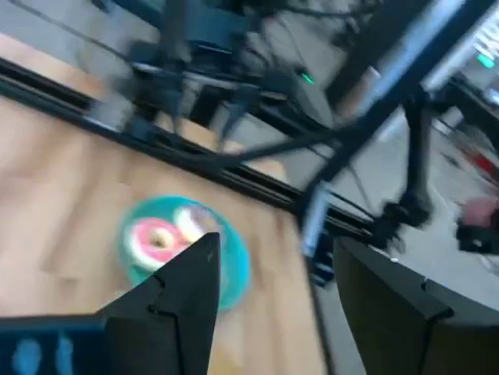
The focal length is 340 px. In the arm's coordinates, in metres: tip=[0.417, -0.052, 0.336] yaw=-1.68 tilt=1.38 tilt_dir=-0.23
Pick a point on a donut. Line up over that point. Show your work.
Donut: at (157, 244)
Where the gripper would land: below the picture
Offset right in the picture ≈ -0.001 m
Offset up in the picture ≈ 0.272 m
Picture right, in the arm's axes = (cos(yaw), sin(yaw)) = (cos(-1.68), sin(-1.68)) = (-0.109, -0.994)
Picture up, in the arm's axes = (-sin(yaw), cos(yaw)) = (0.994, -0.109)
Move = offset right * picture right + offset up * picture up = -0.001 * (-0.109, -0.994) + 0.272 * (0.994, -0.109) = (0.270, -0.029) m
New position = tip + move = (0.417, -0.052) + (0.270, -0.029) = (0.687, -0.081) m
Length of the move = sqrt(0.270^2 + (-0.029)^2) = 0.272 m
Already lined up (within 0.02 m)? 0.272 >= 0.02, so no
